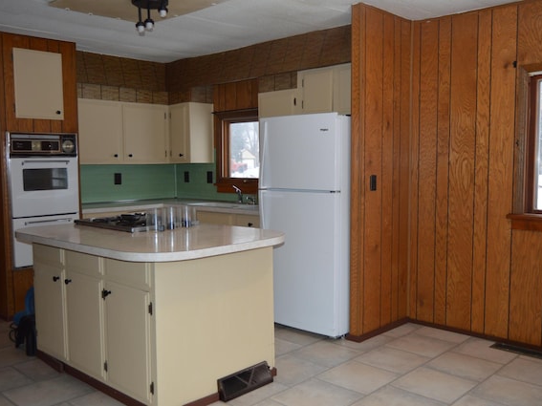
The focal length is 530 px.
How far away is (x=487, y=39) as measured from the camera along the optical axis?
380 cm

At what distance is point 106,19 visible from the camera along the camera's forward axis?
402 centimetres

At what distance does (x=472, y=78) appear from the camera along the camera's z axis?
3.90 metres

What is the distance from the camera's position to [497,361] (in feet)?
11.5

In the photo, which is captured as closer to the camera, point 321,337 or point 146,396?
point 146,396

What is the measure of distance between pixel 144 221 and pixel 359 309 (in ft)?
5.50

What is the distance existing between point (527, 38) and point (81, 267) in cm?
324

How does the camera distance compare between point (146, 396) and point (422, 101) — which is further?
point (422, 101)

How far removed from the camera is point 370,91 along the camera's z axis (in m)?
3.83

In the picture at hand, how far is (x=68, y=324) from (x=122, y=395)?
0.63 metres

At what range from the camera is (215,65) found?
211 inches

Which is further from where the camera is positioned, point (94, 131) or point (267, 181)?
point (94, 131)

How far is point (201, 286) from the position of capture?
9.18 feet

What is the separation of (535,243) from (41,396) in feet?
10.8

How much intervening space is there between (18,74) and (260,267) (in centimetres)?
284

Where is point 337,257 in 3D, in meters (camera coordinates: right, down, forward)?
(0.48, 0.39, 3.86)

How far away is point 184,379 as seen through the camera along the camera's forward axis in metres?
2.75

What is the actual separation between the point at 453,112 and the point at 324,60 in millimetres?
1111

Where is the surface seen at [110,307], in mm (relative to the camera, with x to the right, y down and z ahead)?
(-868, 563, 2886)

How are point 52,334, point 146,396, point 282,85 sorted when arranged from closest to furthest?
point 146,396
point 52,334
point 282,85

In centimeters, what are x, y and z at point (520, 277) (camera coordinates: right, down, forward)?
(175, 52, 374)

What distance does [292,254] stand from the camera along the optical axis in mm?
4078

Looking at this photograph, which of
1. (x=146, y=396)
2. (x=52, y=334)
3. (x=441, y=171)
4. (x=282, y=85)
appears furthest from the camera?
(x=282, y=85)
